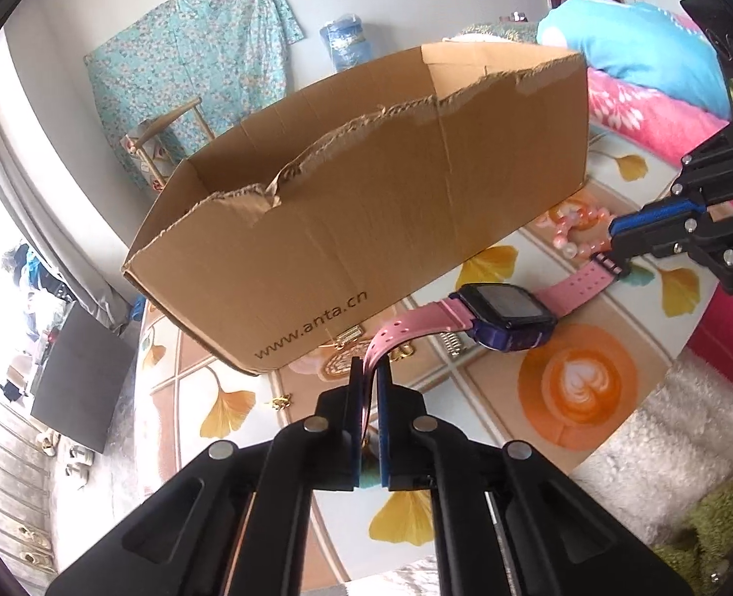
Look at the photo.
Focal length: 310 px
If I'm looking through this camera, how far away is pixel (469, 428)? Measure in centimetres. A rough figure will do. ~13 cm
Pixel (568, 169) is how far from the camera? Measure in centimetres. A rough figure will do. ~17 cm
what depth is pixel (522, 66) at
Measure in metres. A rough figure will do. ~0.17 m
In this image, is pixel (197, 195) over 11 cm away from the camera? yes
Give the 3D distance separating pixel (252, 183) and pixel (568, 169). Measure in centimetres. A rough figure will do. ~33 cm
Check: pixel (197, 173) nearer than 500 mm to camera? yes
